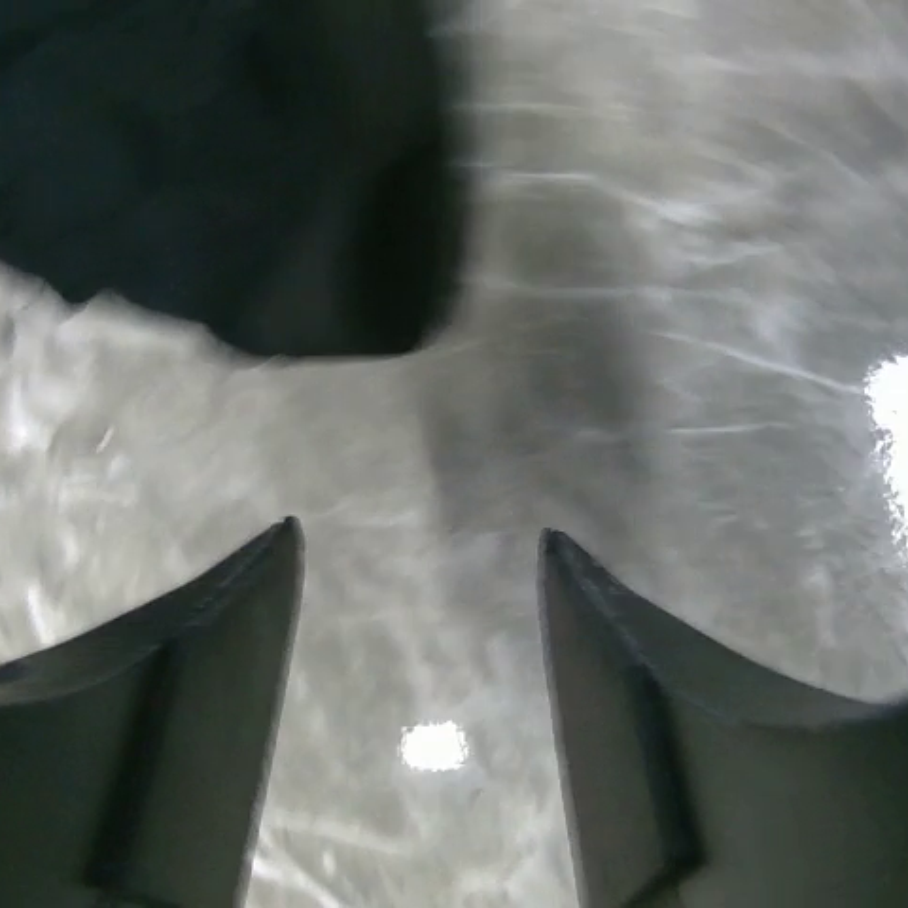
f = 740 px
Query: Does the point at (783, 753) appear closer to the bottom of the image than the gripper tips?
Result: yes
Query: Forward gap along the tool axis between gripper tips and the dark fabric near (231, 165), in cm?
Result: 11.3cm
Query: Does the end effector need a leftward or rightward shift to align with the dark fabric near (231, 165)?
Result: left
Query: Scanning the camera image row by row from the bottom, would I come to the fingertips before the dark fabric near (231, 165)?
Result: yes
